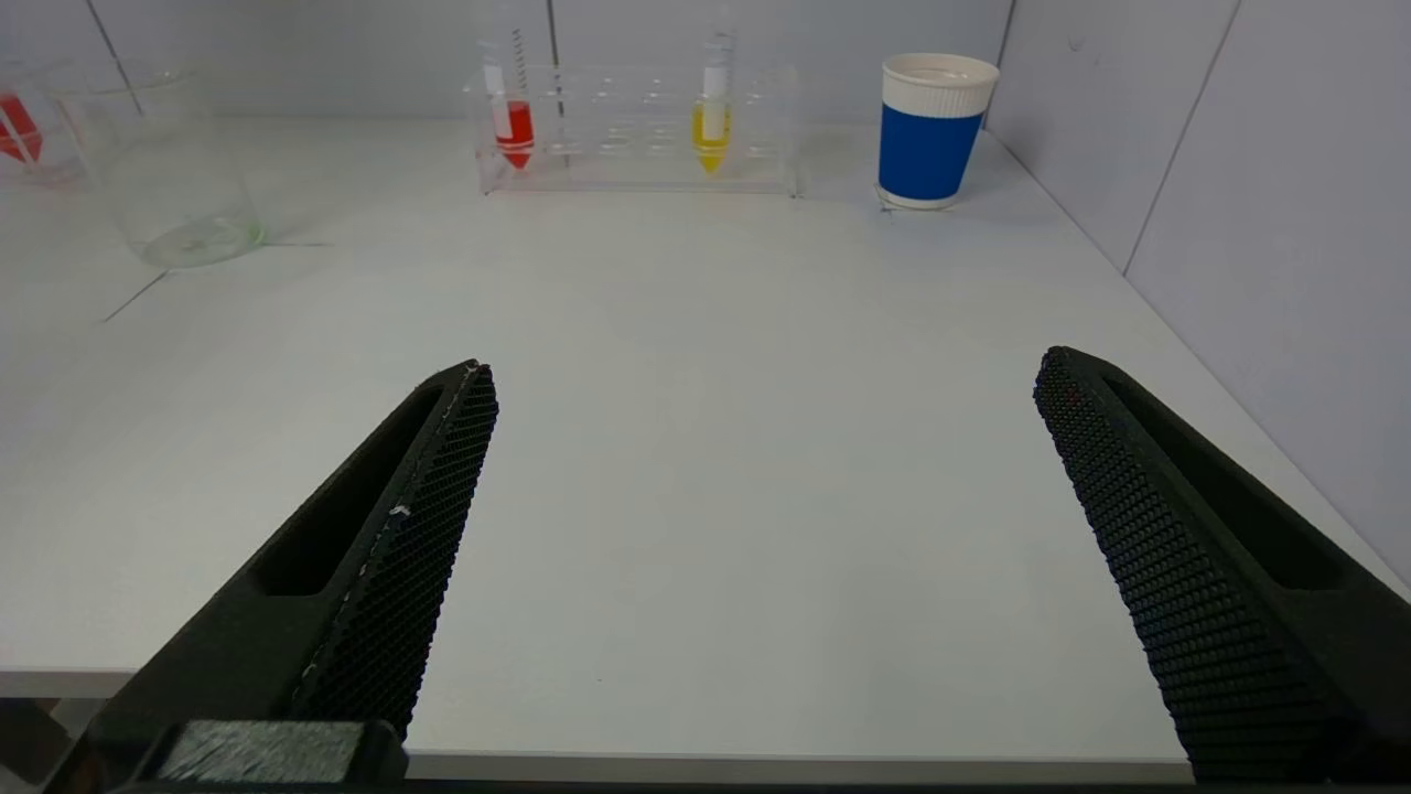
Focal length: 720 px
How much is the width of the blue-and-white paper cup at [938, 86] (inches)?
I'd put it at 2.5 in.

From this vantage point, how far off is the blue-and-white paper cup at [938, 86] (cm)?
Roughly 45.6 cm.

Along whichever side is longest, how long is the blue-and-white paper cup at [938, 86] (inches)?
I make the blue-and-white paper cup at [938, 86] about 4.3 in.

